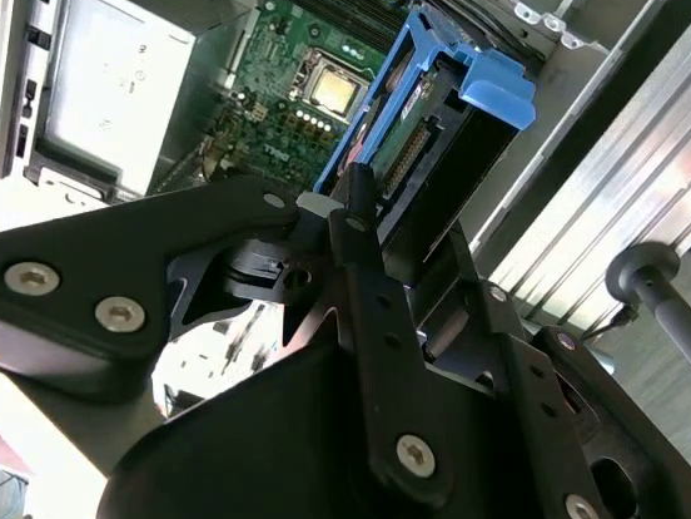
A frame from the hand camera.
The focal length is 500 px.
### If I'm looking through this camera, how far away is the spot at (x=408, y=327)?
8.9 centimeters.

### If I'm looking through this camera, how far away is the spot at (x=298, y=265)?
11.0 centimeters.

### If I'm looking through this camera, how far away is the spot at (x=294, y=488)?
6.3 centimeters.

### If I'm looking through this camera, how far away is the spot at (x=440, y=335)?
12.5 centimeters.

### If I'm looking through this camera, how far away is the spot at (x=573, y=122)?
31.0 centimeters.

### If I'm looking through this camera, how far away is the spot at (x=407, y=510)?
6.2 centimeters.

